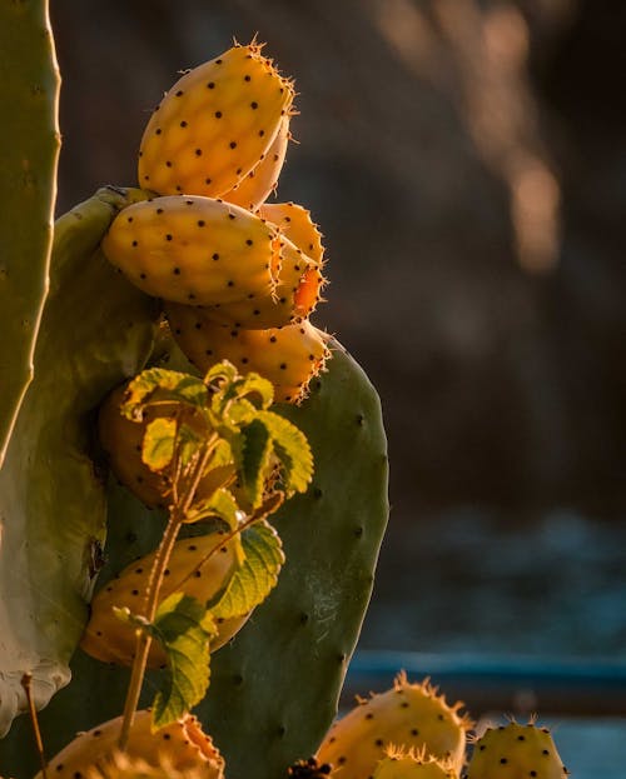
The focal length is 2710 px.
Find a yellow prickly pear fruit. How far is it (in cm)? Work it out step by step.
Pixel: (194, 250)
Edge pixels: (105, 236), (279, 263)
Span in the image = sqrt((279 - 105)^2 + (263 - 236)^2) = 176 px
Actual span: about 7.7 cm
Distance = focal length * actual span / span in the image = 2710 * 7.7 / 176 = 118.6 cm
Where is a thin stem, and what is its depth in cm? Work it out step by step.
Pixel: (153, 595)
Edge pixels: (118, 745), (210, 440)
Span in the image = sqrt((210 - 118)^2 + (745 - 440)^2) = 319 px
Actual span: about 11.9 cm
Distance = focal length * actual span / span in the image = 2710 * 11.9 / 319 = 101.1 cm
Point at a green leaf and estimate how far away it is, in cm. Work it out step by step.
Pixel: (182, 657)
Edge pixels: (174, 720), (188, 595)
Span in the image = sqrt((188 - 174)^2 + (720 - 595)^2) = 126 px
Actual span: about 4.6 cm
Distance = focal length * actual span / span in the image = 2710 * 4.6 / 126 = 98.9 cm
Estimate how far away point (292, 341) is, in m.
1.250
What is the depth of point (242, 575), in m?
1.029
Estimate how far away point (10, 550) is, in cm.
120.0
